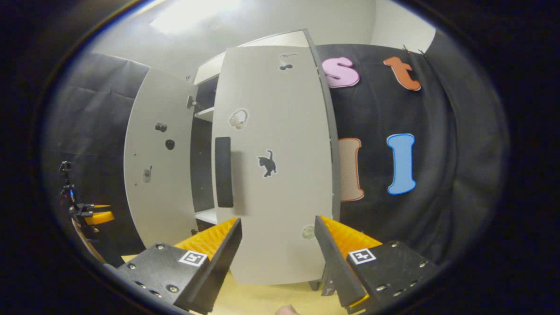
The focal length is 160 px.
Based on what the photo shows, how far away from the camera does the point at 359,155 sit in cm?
60.5

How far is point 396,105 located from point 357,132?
278mm

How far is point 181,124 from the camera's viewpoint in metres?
0.449

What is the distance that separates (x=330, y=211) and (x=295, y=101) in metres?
0.283

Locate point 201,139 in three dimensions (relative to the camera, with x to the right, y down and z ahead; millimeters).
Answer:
(-323, -83, 563)

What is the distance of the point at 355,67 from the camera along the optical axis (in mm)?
583

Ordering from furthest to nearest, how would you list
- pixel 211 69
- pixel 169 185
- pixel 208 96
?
pixel 208 96, pixel 211 69, pixel 169 185

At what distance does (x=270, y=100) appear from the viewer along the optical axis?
299 millimetres

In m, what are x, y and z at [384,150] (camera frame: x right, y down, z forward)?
(0.472, -0.037, 0.561)

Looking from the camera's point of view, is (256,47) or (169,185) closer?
(256,47)

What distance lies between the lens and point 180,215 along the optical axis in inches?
15.97

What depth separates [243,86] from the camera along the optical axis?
0.954 feet

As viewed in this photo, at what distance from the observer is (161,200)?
1.142ft

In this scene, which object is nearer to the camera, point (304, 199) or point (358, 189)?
point (304, 199)

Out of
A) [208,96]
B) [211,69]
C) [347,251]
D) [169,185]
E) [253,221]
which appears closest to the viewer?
[347,251]

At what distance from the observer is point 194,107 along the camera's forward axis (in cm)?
50.5

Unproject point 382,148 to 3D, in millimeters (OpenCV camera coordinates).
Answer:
(459, -46, 566)

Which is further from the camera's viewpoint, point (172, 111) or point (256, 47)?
point (172, 111)

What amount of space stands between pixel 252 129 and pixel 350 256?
0.279m

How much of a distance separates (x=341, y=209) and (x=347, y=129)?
1.381 ft

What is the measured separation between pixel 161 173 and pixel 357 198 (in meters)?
0.780

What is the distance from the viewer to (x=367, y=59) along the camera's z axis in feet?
1.811

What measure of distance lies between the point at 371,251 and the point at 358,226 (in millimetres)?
708
